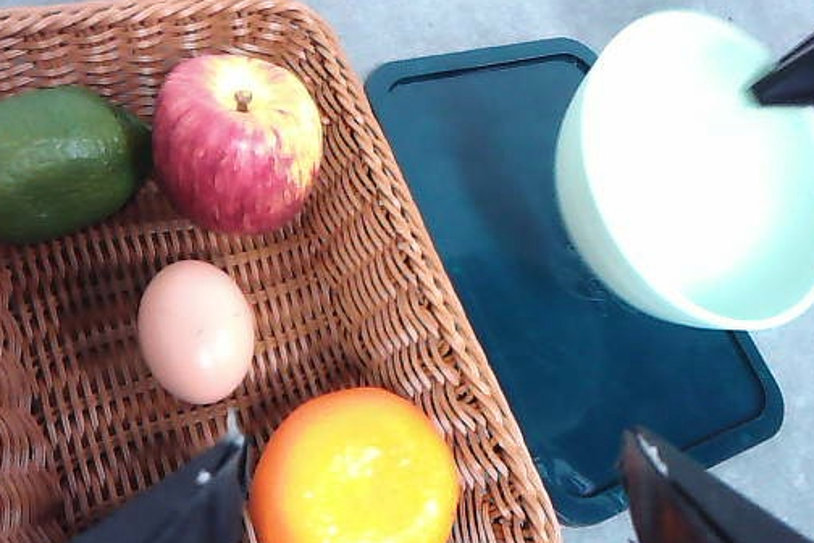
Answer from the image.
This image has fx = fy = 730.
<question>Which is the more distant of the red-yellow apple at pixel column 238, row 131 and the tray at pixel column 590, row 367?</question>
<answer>The tray</answer>
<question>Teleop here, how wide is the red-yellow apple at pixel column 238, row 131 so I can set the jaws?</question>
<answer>Approximately 66 mm</answer>
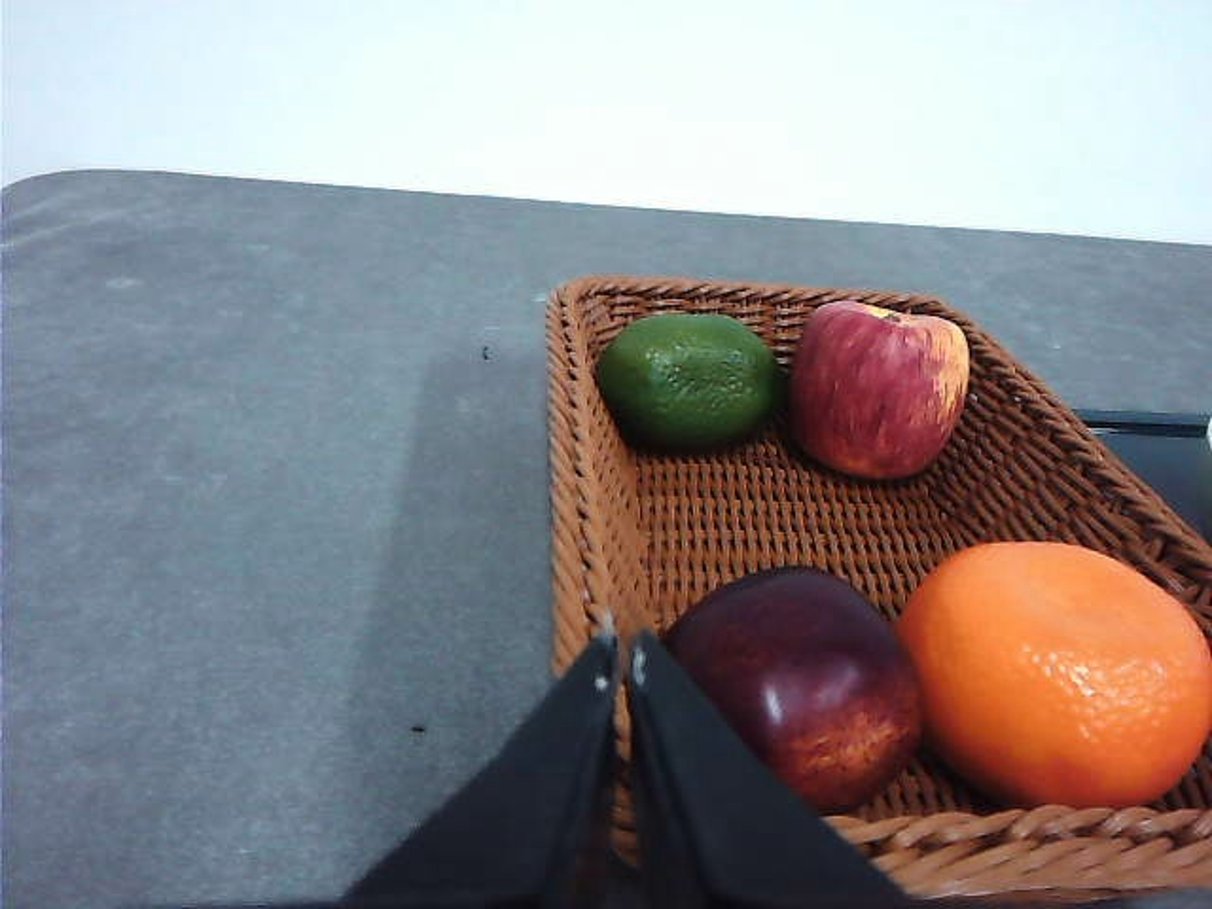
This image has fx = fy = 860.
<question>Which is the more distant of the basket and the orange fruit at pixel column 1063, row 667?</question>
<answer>The basket</answer>
